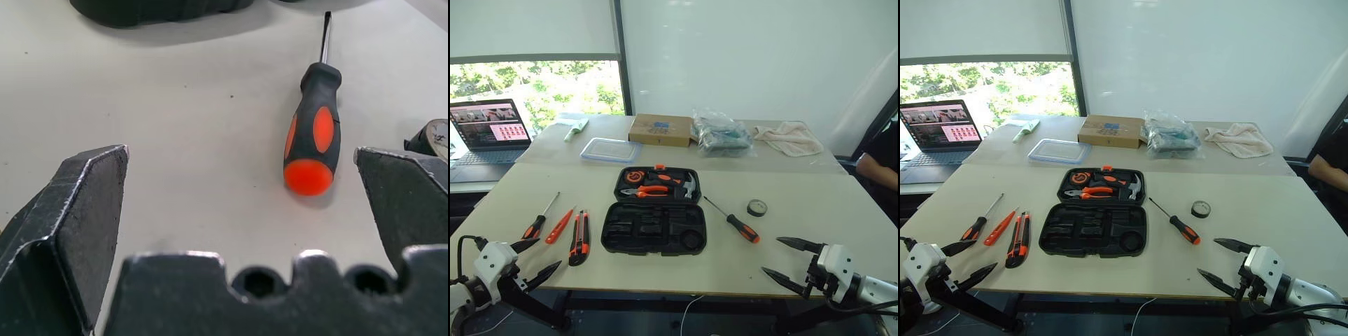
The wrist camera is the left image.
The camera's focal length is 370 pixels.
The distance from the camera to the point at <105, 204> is 8.2 cm.
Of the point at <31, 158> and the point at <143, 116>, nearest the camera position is the point at <31, 158>.
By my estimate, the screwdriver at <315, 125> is 18.4 cm from the camera.
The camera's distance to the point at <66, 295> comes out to 6.2 cm.
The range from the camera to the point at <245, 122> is 19.2 cm.
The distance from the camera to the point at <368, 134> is 20.5 cm.
